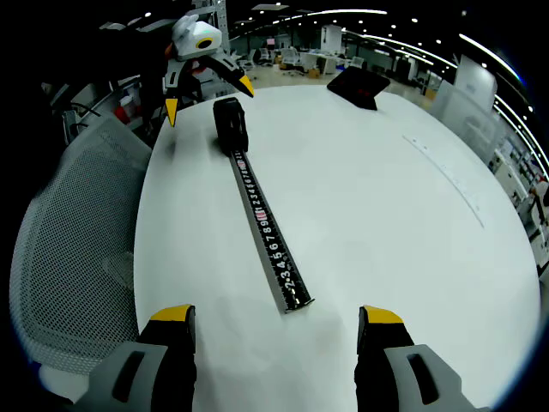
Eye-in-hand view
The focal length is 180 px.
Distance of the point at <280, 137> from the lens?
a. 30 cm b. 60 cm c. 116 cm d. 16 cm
a.

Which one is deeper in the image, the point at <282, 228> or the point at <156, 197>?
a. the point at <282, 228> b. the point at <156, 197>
b.

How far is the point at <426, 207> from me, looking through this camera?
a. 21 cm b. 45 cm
a.

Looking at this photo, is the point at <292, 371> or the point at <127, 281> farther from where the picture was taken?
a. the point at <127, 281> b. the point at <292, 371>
a.

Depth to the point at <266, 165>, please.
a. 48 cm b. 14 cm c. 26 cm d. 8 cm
c.

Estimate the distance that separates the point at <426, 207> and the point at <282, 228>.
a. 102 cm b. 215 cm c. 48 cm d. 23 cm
d.

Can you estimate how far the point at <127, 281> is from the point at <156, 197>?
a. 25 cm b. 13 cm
b.

